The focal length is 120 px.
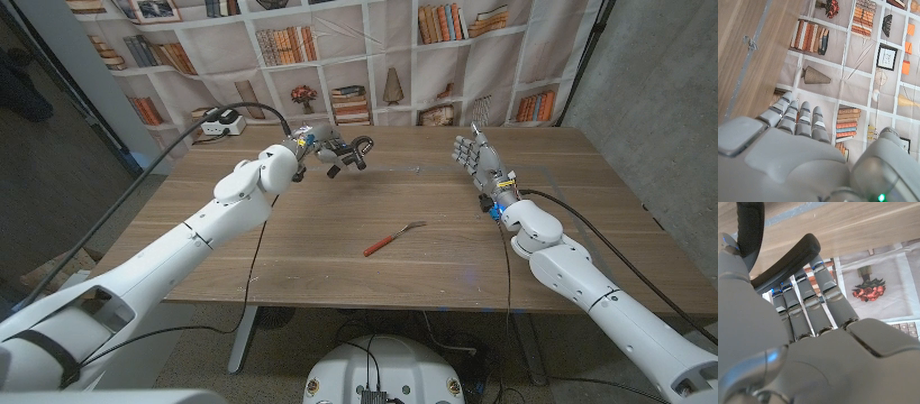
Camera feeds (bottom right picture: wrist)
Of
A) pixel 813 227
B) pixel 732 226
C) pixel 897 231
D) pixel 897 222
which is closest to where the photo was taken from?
pixel 732 226

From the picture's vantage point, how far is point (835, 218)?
0.306 m

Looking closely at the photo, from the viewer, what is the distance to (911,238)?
47.8 centimetres

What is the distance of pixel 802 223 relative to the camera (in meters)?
0.296

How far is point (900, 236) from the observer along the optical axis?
450 millimetres

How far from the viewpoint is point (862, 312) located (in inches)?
18.78

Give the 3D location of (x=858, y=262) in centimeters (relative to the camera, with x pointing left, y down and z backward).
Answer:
(-13.1, -13.0, -49.5)

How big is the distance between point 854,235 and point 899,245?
18.6cm

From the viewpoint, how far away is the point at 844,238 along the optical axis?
39.7 centimetres

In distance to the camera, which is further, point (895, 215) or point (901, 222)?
point (901, 222)

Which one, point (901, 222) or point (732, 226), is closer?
point (732, 226)

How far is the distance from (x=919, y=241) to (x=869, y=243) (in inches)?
5.83

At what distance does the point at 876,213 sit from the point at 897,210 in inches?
1.70

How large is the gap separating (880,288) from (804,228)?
310mm

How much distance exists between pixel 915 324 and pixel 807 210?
0.423 metres

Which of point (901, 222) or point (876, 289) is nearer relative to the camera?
point (901, 222)

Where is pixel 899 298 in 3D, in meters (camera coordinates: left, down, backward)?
(-0.237, -0.011, -0.464)

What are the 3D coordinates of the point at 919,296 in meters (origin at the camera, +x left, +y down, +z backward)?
(-0.285, -0.017, -0.457)

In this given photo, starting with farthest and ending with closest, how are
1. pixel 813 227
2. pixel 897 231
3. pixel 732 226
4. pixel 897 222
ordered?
1. pixel 897 231
2. pixel 897 222
3. pixel 813 227
4. pixel 732 226

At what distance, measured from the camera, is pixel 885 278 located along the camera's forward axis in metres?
0.477

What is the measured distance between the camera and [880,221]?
1.162ft

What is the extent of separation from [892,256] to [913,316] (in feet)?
0.605

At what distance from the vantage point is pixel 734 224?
0.805 ft
